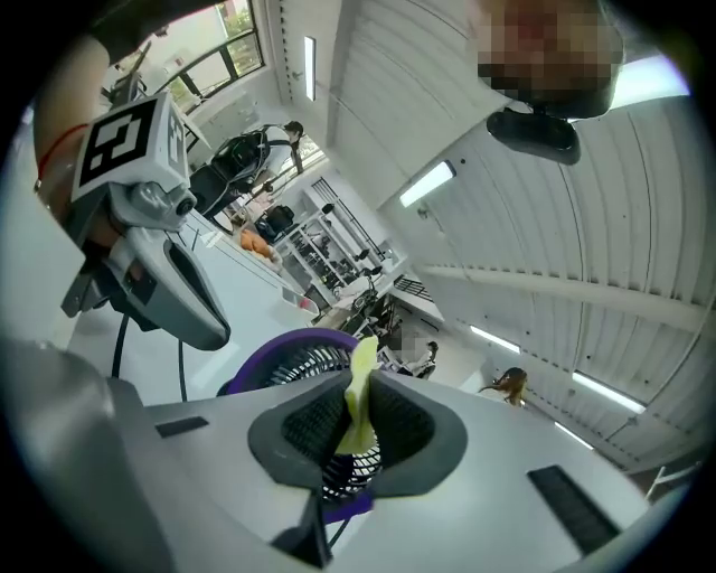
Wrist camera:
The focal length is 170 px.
Would you say the spot at pixel (421, 264) sits under 9 meters away from the camera?
Yes
what's the real distance the spot at pixel (399, 159) to the spot at pixel (421, 264)
[m] Reply in plain English.
The distance from the spot at pixel (399, 159) to the spot at pixel (421, 264) is 2.59 meters.
The spot at pixel (458, 261) is how far from the camera? [m] Reply in plain English.
The camera's distance to the spot at pixel (458, 261) comes out to 2.98 meters.
Do you think the spot at pixel (375, 144) or the spot at pixel (412, 251) is closer to the camera? Reply in plain English.
Comparing the spot at pixel (375, 144) and the spot at pixel (412, 251), the smaller distance from the camera belongs to the spot at pixel (375, 144).
How far is the spot at pixel (235, 274) from where the picture was taken? [m] Reply in plain English.
The camera's distance to the spot at pixel (235, 274) comes out to 0.39 meters.
From the camera, how far is the spot at pixel (273, 231)? [m] Reply in plain English.
The distance between the lens and the spot at pixel (273, 231) is 3.27 meters.
